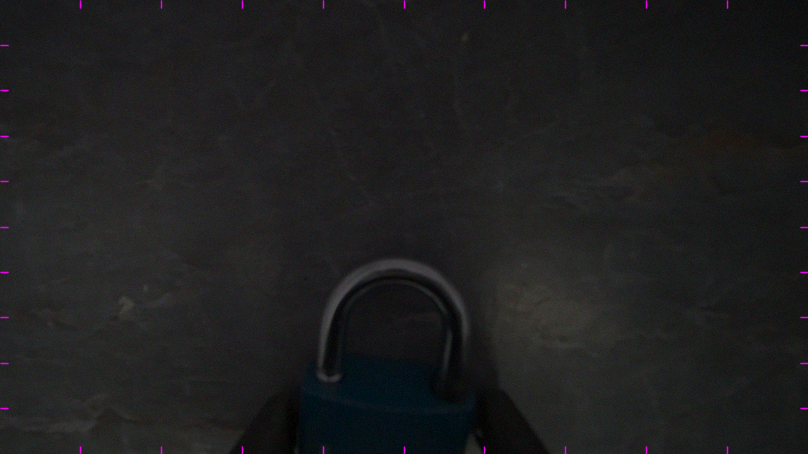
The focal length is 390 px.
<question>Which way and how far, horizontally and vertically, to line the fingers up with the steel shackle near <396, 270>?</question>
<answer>Right: 0.4 centimeters; up: 3.6 centimeters</answer>
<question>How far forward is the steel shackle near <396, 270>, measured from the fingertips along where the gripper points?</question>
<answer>0.8 centimeters</answer>
